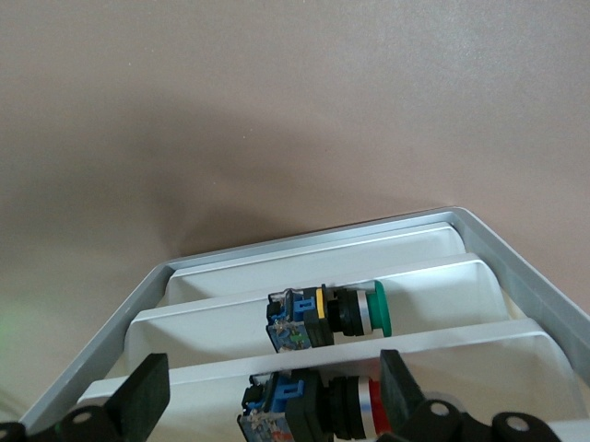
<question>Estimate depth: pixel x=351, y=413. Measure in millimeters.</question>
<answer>About 161 millimeters.</answer>
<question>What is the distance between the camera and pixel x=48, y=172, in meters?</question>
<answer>0.323 meters or so.</answer>
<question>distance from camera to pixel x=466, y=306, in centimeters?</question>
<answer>Its depth is about 22.9 centimeters.</answer>
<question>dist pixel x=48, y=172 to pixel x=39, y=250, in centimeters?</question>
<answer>Roughly 8.8 centimeters in a straight line.</answer>
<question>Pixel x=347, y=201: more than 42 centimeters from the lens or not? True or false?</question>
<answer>false</answer>
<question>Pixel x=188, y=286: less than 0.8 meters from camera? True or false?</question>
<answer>true</answer>
